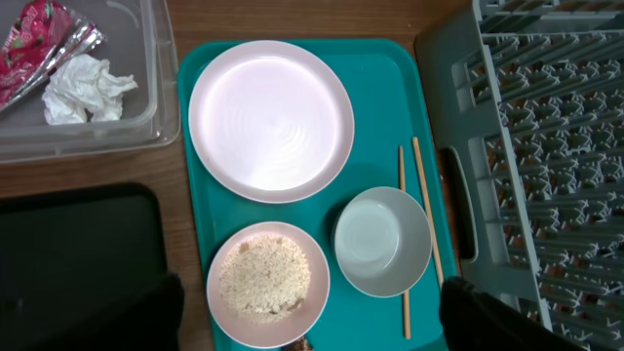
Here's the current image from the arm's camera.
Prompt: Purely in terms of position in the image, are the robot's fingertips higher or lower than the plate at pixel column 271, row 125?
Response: Lower.

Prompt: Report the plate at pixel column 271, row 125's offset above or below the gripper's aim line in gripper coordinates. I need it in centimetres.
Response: Down 3.7cm.

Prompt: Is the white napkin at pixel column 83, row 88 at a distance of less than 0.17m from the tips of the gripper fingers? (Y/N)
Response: N.

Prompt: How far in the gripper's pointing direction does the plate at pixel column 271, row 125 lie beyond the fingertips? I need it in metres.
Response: 0.286m.

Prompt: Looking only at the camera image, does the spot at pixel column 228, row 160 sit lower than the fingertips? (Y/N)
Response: N.

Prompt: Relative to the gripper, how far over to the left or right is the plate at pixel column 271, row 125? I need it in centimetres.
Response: Left 4.8cm.

